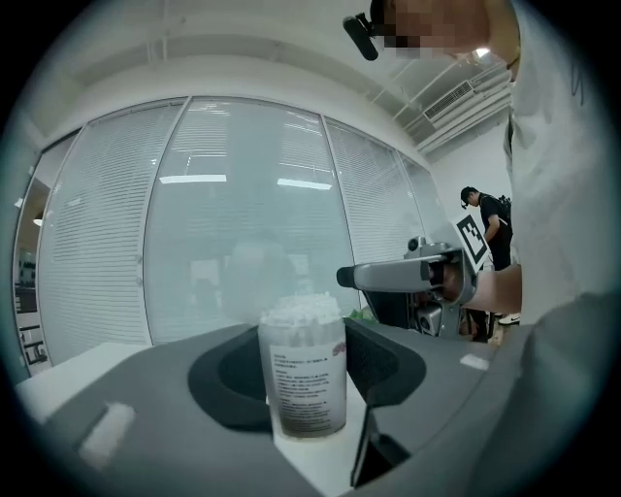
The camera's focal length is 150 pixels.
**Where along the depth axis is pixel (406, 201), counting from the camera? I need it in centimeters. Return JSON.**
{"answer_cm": 132}

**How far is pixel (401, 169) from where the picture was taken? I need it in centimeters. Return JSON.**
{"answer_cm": 146}

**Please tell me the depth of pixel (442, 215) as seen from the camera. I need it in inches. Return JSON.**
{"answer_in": 71}

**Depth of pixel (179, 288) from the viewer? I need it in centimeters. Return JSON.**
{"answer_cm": 48}

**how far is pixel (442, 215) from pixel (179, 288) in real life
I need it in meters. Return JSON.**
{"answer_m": 2.98}

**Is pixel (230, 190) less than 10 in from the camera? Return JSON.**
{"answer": false}

